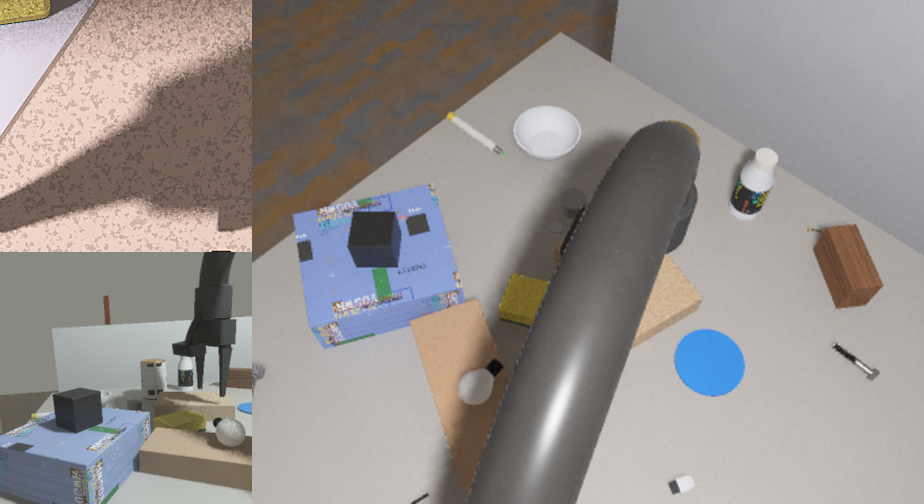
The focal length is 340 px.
does the point at (58,107) sit further than 50 millimetres away from the lens
yes
Checking: how far is the point at (147,205) from the box @ (186,124)? No need to be exact.
30 millimetres
How far does the box @ (186,124) lie from the point of view of this shot? No need to be exact.
117 millimetres
How far back from the lens is the point at (244,99)? No need to be exact.
120 millimetres
What's the distance from my viewpoint to the point at (216,119)? No need to be exact.
119 millimetres
For this image, is the point at (147,205) less than 200 millimetres away from the camera?
yes
So how far is the point at (58,107) from the point at (216,119)? No need to be exact.
52 millimetres
